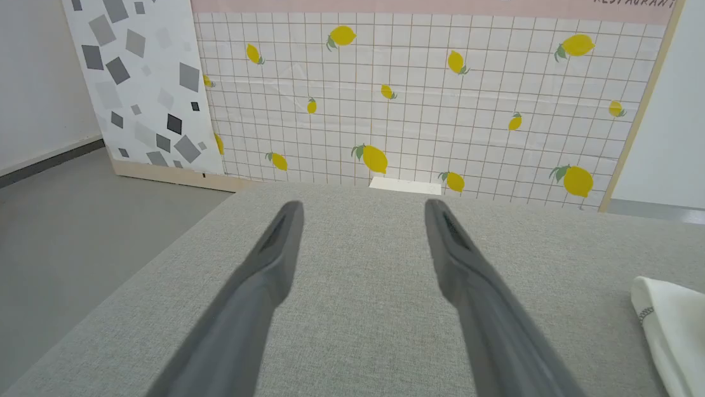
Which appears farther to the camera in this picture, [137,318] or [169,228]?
[169,228]

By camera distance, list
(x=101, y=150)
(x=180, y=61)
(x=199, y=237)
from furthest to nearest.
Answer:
(x=101, y=150)
(x=180, y=61)
(x=199, y=237)

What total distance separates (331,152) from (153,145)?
0.742 meters

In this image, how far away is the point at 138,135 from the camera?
1.213 m

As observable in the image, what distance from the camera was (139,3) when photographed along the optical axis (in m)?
0.948

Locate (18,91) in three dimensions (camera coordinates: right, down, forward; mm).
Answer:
(-1442, -461, 1250)

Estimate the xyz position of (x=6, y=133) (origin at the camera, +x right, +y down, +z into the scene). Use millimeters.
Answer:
(-1488, -279, 1251)

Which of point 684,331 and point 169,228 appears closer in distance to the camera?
point 684,331

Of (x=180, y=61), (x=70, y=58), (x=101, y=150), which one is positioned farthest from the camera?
(x=101, y=150)

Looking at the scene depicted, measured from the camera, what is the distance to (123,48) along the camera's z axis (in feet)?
3.415

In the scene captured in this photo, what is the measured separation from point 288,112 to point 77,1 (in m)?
0.829

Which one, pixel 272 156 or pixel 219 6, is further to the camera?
pixel 272 156

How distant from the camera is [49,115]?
1391 millimetres

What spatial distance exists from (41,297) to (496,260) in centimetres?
111.0

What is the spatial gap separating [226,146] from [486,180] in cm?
90.0

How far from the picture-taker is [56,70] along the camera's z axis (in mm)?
1367

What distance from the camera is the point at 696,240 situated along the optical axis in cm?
37.1

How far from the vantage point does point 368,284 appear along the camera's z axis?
303 millimetres

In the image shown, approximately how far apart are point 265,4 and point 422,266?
0.892 m

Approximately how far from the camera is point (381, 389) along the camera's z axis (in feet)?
0.712

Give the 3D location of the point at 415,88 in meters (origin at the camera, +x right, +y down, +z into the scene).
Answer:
(0.178, -0.316, 0.885)

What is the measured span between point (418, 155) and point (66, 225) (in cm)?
124.8

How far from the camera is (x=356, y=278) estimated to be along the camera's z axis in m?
0.309
